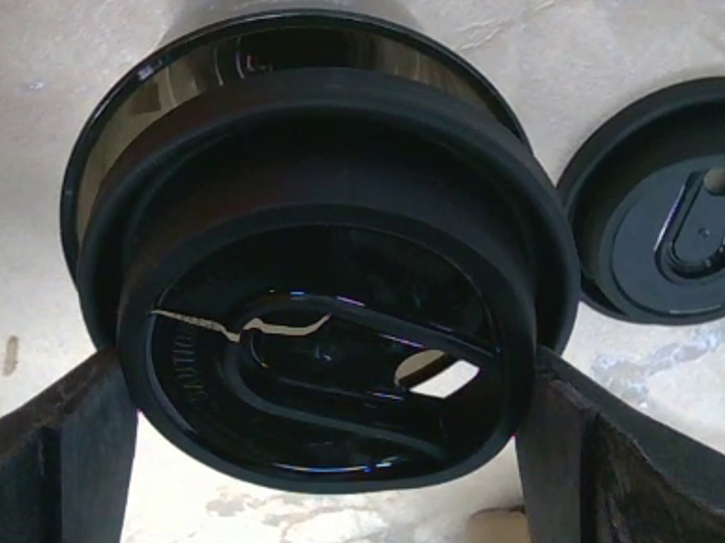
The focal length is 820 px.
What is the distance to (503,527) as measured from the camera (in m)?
0.34

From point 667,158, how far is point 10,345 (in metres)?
0.22

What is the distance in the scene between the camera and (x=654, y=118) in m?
0.24

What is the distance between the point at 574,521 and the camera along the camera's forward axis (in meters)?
0.11

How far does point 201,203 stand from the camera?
0.12m

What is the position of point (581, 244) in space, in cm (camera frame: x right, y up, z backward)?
(7.0, 0.9, -26.2)

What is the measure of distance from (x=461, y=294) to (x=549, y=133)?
0.451ft

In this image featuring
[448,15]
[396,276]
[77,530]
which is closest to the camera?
[77,530]

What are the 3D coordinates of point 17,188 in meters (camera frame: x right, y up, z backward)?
(-0.104, 0.025, -0.243)

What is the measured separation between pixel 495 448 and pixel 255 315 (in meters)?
0.05

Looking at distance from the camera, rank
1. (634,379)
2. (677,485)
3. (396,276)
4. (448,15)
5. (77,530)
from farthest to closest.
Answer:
(634,379), (448,15), (396,276), (77,530), (677,485)

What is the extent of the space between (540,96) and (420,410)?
13.1cm

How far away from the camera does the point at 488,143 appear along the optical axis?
0.396 feet

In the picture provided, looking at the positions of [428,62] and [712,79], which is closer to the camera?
[428,62]

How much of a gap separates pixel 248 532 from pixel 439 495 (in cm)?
8.5

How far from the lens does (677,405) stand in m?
0.33

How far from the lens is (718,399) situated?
0.33 metres

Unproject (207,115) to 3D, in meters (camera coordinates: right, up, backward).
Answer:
(-0.023, 0.023, -0.118)

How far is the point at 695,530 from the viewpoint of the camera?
0.07 meters

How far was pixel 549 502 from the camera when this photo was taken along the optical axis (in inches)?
4.68

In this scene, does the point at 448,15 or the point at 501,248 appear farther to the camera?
the point at 448,15

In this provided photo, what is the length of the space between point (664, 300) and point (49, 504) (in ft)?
0.73
